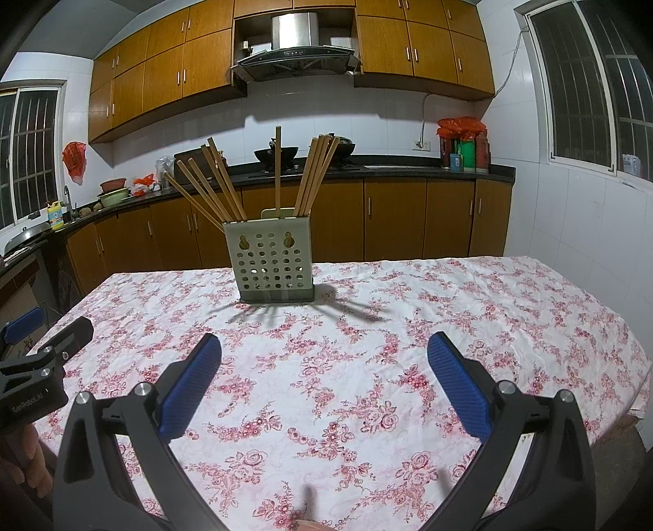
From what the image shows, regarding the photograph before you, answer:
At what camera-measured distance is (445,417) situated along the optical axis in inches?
7.72

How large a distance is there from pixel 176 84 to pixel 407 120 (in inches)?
75.23

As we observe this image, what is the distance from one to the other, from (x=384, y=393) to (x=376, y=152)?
79.50 inches

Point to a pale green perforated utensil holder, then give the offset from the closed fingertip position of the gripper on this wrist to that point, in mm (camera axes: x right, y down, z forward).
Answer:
(272,264), offset (-83, -40, 258)

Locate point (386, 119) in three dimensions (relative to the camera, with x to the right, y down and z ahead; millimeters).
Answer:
(510, -1222, 1789)

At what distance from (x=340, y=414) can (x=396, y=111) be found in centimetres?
219.3

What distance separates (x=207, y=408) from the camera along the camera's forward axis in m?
0.217

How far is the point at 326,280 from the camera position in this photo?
484mm

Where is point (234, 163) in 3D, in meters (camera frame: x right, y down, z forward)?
(-0.766, -0.878, 1.911)

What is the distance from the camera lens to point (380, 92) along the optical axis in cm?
168.9

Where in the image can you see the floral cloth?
(409,347)

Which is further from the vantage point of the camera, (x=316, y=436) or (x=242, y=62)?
(x=242, y=62)

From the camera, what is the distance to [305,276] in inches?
15.76

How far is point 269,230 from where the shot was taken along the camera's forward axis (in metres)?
0.360

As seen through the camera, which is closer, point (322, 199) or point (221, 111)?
point (322, 199)

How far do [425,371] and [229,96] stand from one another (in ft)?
7.208

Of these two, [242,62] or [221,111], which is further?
[221,111]

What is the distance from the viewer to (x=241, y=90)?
154.2 centimetres

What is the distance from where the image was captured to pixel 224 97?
1.595 meters
